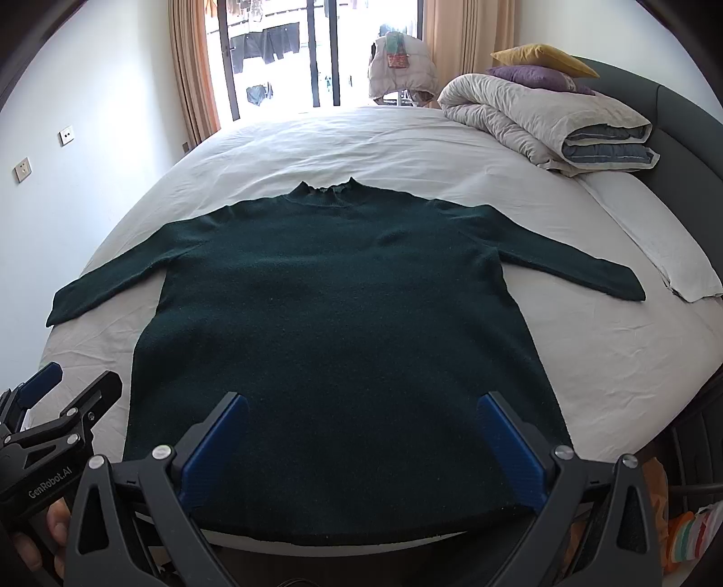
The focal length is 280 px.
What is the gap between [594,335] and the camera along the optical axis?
11.36 inches

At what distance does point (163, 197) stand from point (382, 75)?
1.98 metres

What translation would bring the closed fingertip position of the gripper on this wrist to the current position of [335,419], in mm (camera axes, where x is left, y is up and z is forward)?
(24, -57, 100)

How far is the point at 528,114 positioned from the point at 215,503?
1259 mm

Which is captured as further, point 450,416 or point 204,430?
point 450,416

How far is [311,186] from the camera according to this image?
1.711ft

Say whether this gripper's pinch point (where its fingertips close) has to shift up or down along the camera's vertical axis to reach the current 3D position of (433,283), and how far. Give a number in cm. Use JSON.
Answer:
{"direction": "up", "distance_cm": 7.2}

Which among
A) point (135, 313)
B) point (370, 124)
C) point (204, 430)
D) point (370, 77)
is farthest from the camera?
point (370, 77)

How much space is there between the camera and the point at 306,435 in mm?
222

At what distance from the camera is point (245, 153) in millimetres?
661

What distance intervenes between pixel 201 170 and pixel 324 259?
546 mm

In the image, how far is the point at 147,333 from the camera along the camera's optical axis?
0.895 ft

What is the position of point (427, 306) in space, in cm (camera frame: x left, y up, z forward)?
(-7.6, 0.6, 31.5)

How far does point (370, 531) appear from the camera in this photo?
0.16m

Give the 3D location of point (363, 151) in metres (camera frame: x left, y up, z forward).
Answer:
(-0.007, 0.441, 0.672)

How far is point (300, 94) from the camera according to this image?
201.0cm

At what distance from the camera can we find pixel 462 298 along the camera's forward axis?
32.0 cm

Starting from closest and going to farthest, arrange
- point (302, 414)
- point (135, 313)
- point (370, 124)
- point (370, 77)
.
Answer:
1. point (302, 414)
2. point (135, 313)
3. point (370, 124)
4. point (370, 77)

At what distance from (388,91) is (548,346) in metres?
2.27

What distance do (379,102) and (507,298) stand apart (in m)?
2.23

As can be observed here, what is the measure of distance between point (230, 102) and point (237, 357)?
2804 millimetres

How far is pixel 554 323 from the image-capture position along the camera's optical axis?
0.994 feet

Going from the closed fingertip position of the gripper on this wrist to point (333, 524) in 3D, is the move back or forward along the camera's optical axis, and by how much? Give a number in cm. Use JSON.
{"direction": "forward", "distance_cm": 3.7}

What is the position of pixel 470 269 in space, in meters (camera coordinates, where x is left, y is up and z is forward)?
(-0.148, 0.057, 0.356)

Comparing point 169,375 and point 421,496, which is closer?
point 421,496

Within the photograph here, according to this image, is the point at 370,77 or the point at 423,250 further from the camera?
the point at 370,77

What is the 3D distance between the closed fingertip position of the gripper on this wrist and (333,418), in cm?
11.9
